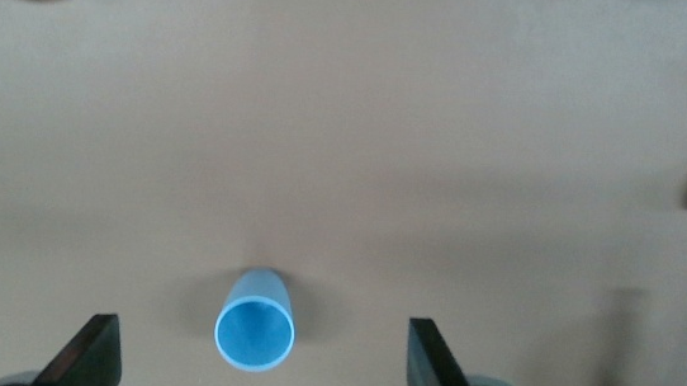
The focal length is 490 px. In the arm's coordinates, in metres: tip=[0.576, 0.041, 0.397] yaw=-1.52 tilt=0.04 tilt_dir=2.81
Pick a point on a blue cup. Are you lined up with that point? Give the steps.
Blue cup: at (254, 333)
Where the gripper would land: (293, 150)
Error right in the picture ~ -0.046 m
Error up in the picture ~ -0.200 m
Picture right, in the arm's axes = (cos(yaw), sin(yaw)) = (cos(-1.52), sin(-1.52)) = (0.051, -0.999)
Picture up, in the arm's axes = (-sin(yaw), cos(yaw)) = (0.999, 0.051)
Move = error right * picture right + error up * picture up = -0.046 * (0.051, -0.999) + (-0.200) * (0.999, 0.051) = (-0.202, 0.036) m
Target = tip + move = (0.576, 0.041) + (-0.202, 0.036) = (0.374, 0.077) m
Length of the move = sqrt((-0.202)**2 + 0.036**2) = 0.205 m
Lined up (within 0.02 m)? 0.205 >= 0.02, so no
